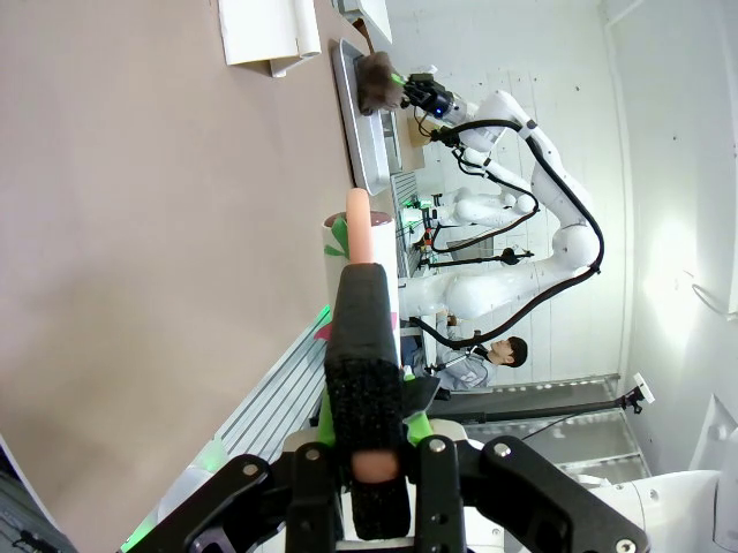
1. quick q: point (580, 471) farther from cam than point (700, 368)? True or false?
True
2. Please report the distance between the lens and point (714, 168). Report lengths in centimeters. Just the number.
193.3
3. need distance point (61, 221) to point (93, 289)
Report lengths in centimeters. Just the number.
5.2
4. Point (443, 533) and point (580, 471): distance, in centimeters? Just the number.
376.9
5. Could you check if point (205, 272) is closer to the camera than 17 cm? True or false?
False
